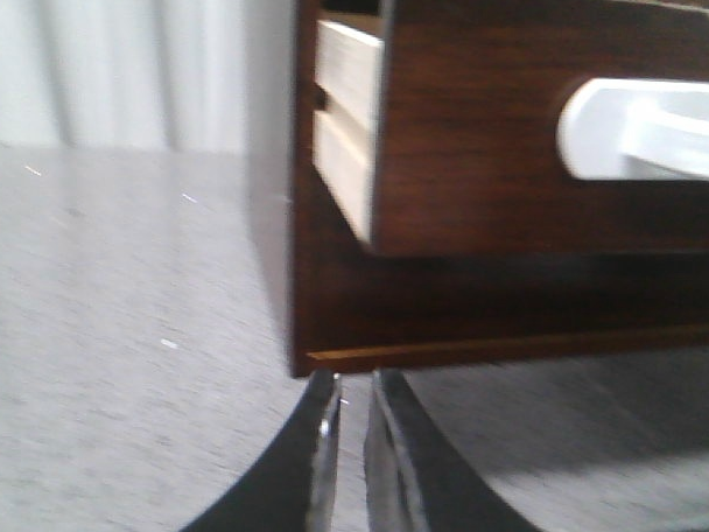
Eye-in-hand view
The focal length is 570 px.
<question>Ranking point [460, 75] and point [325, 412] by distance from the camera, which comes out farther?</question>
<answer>point [460, 75]</answer>
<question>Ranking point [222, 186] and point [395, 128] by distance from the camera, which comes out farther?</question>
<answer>point [222, 186]</answer>
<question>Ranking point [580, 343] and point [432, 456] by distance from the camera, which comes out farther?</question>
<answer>point [580, 343]</answer>
